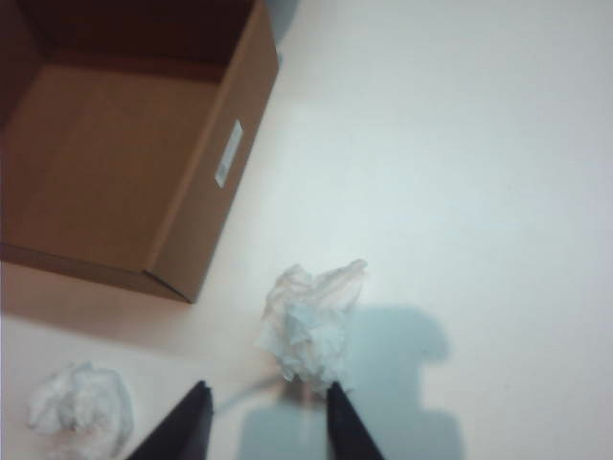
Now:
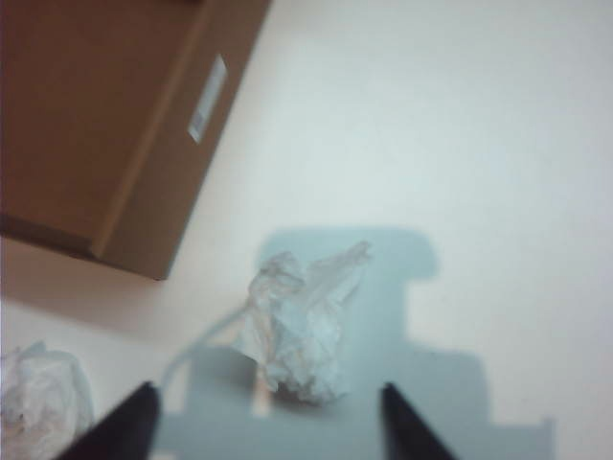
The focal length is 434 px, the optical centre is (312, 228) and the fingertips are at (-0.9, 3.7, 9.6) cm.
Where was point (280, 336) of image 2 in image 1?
[293, 328]
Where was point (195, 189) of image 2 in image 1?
[220, 225]
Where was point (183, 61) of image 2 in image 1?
[211, 123]
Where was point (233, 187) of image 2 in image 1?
[250, 222]
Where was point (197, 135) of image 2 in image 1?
[221, 181]
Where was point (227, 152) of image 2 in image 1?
[245, 196]
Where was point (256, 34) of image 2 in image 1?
[265, 104]
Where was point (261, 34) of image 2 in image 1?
[269, 104]
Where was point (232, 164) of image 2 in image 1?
[249, 204]
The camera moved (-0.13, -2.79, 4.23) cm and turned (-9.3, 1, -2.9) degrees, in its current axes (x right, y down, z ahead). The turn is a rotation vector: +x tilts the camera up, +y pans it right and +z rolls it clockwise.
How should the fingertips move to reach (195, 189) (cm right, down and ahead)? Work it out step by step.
Same point in image 1: (220, 225)
Lens distortion: small
Without the rotation = (220, 225) rotated by (9.3, -1, 2.9) degrees = (213, 149)
Parallax in y = 149 - 189 = -40 px
Pixels from centre = 149 - 228 = -79 px
Depth = (focal length * move down - pixels from centre * move ahead) / parallax = (434 * (-2.79) - (-79) * 4.23) / (-40) = (-1210.86 - (-334.17)) / (-40) = -876.69 / (-40) = 21.9 cm
Right of the camera = (x - centre x) * depth / focal length = (195 - 312) * 21.9 / 434 = -5.9 cm
Down from the camera = (y - centre y) * depth / focal length = (189 - 228) * 21.9 / 434 = -2.0 cm
From the fingertips = (right, down, depth) - fingertips = (-5.9, -2.0, 21.9) - (-0.9, 3.7, 9.6) = (-5.0, -5.7, 12.3) cm
Between the fingers? no
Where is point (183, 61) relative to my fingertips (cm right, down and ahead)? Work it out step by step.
Same point in image 1: (211, 123)
Lens distortion: small
Without the rotation = (211, 123) rotated by (9.3, -1, 2.9) degrees = (205, 38)
Parallax in y = 38 - 61 = -23 px
Pixels from centre = 38 - 228 = -190 px
Depth = (focal length * move down - pixels from centre * move ahead) / parallax = (434 * (-2.79) - (-190) * 4.23) / (-23) = (-1210.86 - (-803.7)) / (-23) = -407.16 / (-23) = 17.7 cm
Right of the camera = (x - centre x) * depth / focal length = (183 - 312) * 17.7 / 434 = -5.3 cm
Down from the camera = (y - centre y) * depth / focal length = (61 - 228) * 17.7 / 434 = -6.8 cm
From the fingertips = (right, down, depth) - fingertips = (-5.3, -6.8, 17.7) - (-0.9, 3.7, 9.6) = (-4.4, -10.5, 8.1) cm
Between the fingers? no
